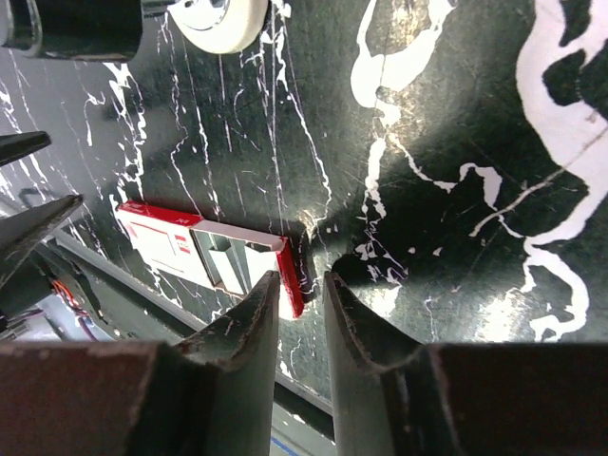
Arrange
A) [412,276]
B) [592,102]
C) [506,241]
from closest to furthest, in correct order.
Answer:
[592,102] → [506,241] → [412,276]

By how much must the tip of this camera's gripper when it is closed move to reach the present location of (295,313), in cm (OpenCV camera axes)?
(-0.4, 1.7, 1.8)

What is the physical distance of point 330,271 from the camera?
0.149 m

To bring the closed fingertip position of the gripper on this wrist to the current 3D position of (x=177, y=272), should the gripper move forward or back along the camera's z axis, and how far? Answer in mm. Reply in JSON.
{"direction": "forward", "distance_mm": 62}

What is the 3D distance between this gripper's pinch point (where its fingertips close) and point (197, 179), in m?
0.068

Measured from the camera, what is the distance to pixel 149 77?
15.1 cm

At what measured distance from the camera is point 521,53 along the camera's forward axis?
76 mm

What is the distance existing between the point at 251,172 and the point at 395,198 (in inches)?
2.36

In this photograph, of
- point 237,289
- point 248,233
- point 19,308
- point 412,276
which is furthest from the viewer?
point 19,308

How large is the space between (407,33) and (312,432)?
24.4cm

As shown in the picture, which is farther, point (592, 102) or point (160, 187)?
point (160, 187)

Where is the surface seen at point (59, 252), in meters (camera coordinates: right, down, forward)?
(-0.264, 0.021, 0.392)

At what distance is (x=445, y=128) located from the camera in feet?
0.305

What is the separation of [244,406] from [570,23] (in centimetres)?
9.6

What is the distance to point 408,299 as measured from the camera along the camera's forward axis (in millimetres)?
132

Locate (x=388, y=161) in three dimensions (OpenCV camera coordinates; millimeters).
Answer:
(23, -20, 108)

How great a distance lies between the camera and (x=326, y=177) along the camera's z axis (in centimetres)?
12.4

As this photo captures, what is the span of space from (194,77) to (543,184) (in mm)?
118

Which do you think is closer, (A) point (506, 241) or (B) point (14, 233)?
(A) point (506, 241)

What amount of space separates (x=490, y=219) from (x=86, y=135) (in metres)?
0.215

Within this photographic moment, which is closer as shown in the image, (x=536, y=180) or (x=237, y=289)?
(x=536, y=180)

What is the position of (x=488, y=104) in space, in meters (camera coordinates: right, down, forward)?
(0.041, -0.029, 0.085)

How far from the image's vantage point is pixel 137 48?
0.280 feet

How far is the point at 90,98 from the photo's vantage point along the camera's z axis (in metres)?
0.187

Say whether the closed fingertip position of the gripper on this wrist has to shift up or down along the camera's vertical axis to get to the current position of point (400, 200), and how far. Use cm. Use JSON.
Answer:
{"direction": "up", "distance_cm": 2.9}

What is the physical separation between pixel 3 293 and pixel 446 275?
0.461 meters

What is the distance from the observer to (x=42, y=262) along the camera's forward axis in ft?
1.360
